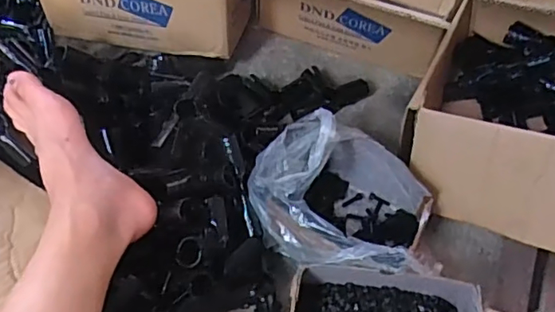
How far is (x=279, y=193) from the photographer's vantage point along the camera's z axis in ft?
2.12

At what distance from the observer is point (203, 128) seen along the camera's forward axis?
0.71 m

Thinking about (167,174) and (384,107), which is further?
(384,107)

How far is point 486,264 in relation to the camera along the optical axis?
2.457ft

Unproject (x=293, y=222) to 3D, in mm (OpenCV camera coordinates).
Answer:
(18, 77, 634)

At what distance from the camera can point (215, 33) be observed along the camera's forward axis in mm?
854

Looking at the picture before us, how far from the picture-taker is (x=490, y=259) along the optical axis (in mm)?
753

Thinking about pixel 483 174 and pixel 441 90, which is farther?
pixel 441 90

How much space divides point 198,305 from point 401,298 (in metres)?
0.24

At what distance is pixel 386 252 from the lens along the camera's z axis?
632 mm

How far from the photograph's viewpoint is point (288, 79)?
0.93 meters

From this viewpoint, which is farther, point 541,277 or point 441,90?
point 441,90

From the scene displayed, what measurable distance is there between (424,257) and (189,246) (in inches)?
12.66

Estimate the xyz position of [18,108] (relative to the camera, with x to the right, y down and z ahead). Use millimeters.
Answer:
(-299, -55, 637)

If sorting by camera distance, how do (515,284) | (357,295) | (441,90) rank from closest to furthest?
(357,295), (515,284), (441,90)

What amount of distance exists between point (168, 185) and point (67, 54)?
0.22m

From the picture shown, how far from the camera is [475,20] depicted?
92.9 centimetres

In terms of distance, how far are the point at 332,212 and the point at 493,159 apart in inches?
8.94

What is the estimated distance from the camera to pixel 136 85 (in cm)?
76.0

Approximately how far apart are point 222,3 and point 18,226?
42.5 cm

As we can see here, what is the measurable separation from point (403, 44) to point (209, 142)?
0.44m

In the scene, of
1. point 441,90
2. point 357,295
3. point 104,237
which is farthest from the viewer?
point 441,90

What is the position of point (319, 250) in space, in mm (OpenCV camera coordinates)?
(48, 109, 635)
